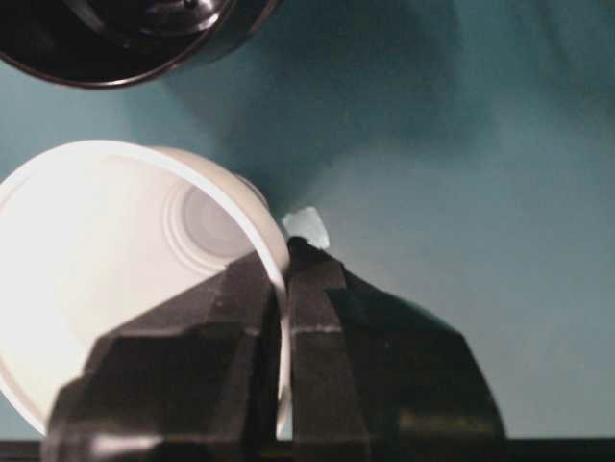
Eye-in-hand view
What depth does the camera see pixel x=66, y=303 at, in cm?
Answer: 14.2 centimeters.
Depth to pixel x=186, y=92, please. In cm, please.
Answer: 18.7 centimeters.
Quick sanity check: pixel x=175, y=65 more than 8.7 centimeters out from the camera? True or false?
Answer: True.
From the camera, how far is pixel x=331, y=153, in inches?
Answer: 7.4 inches.
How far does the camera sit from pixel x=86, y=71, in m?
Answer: 0.131 meters.
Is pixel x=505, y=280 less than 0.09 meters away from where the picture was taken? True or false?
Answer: False.
